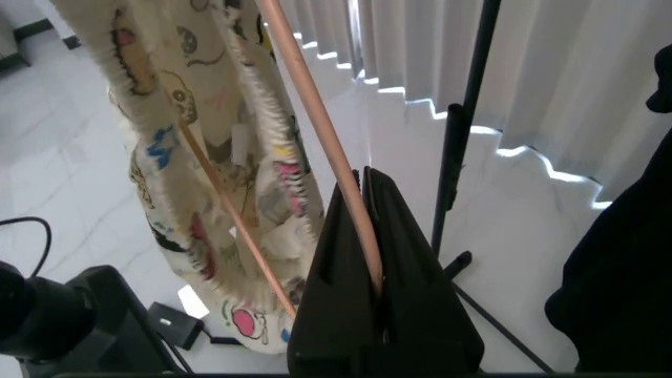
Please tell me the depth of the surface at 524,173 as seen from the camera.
Depth: 131.0 centimeters.

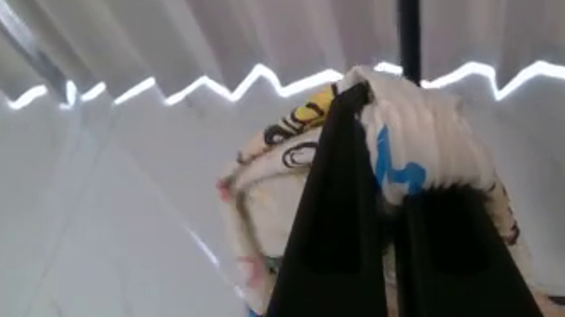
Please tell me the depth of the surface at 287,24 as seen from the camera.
Depth: 142.2 centimeters.

